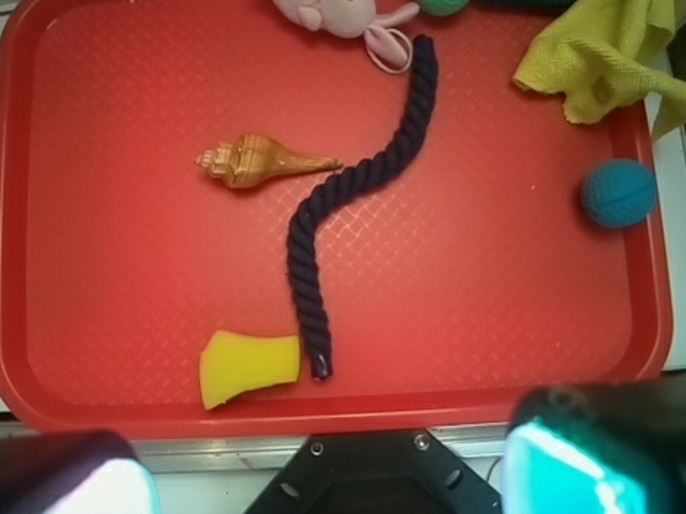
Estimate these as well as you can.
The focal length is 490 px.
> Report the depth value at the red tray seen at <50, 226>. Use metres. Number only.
0.297
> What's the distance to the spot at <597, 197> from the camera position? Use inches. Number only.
11.6
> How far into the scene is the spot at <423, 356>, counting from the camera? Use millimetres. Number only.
293
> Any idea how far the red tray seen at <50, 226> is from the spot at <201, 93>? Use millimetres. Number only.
128
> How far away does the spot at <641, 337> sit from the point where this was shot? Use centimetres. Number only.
29.3
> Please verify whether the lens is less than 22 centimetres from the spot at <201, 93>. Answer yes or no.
no
